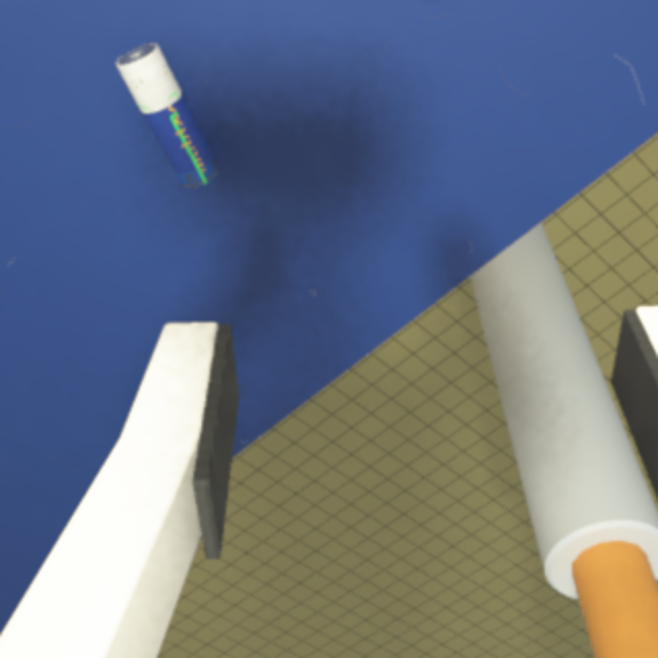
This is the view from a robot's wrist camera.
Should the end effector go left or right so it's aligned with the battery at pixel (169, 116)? Left.
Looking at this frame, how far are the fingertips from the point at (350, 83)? Around 322 mm.
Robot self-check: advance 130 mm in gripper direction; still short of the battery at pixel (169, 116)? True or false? True.
